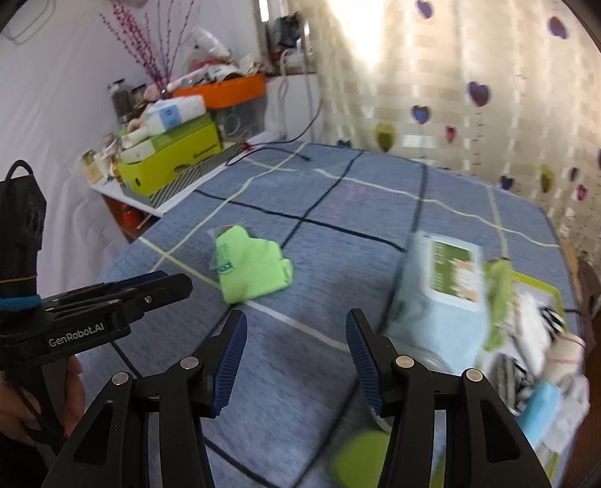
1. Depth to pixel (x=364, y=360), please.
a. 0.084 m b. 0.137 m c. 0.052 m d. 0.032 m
a
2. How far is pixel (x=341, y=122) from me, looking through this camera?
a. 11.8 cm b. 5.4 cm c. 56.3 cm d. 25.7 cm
c
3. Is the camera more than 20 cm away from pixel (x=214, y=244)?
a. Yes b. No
a
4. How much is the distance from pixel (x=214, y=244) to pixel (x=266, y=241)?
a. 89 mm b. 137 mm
a
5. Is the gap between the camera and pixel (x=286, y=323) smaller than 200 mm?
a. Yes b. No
b
